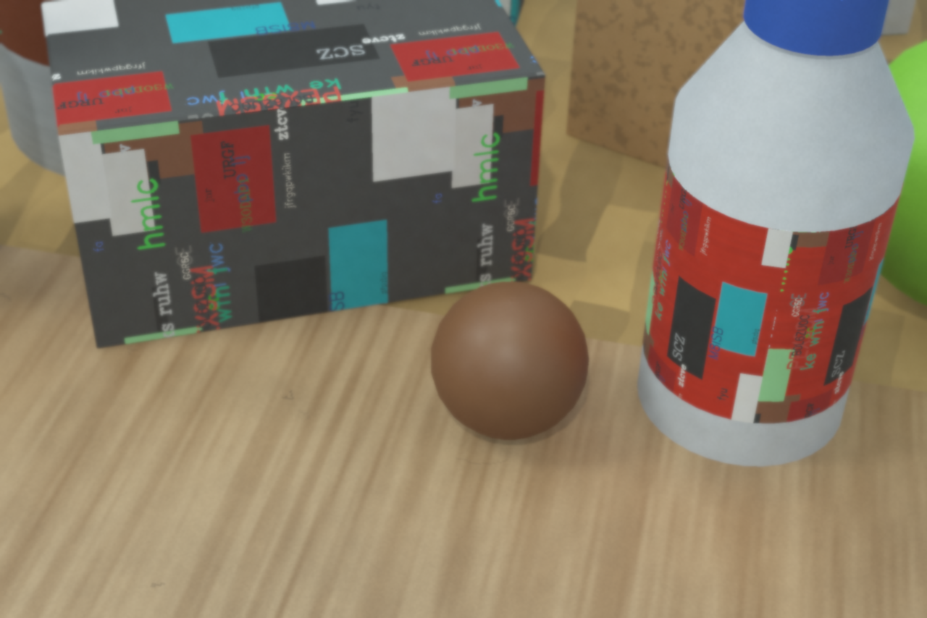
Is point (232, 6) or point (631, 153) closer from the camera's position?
point (232, 6)

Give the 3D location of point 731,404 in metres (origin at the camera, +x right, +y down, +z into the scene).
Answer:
(0.066, 0.023, 0.357)

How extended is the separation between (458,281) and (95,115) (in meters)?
0.113

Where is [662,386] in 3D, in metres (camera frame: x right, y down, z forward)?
(0.050, 0.020, 0.370)

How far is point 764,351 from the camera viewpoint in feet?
1.131

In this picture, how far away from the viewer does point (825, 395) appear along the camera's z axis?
0.360 m

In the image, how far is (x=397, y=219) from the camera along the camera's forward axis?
397 millimetres

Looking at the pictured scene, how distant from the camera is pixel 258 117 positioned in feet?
1.199

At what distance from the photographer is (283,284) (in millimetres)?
400

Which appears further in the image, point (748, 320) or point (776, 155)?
point (748, 320)

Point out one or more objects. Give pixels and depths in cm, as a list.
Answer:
- box (291,155): 37.5 cm

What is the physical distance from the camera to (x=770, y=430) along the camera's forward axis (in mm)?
361

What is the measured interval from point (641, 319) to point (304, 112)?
4.52 inches

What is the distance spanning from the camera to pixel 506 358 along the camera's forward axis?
0.348 metres

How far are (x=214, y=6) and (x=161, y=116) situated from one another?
0.057 metres

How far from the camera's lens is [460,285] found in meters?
0.418

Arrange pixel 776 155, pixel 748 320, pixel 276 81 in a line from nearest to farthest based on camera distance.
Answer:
pixel 776 155 < pixel 748 320 < pixel 276 81

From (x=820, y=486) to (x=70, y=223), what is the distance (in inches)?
9.21
